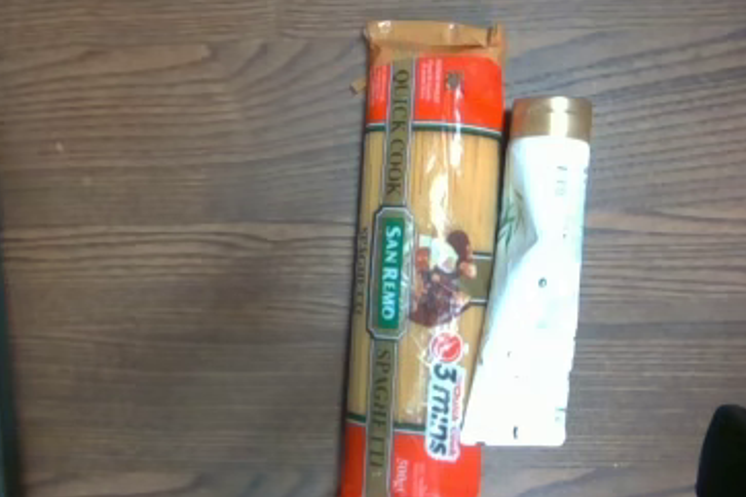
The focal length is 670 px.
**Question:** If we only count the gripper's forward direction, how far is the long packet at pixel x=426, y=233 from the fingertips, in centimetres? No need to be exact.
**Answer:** 28

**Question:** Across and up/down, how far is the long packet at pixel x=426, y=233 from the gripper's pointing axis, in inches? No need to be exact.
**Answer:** 2 right / 5 down

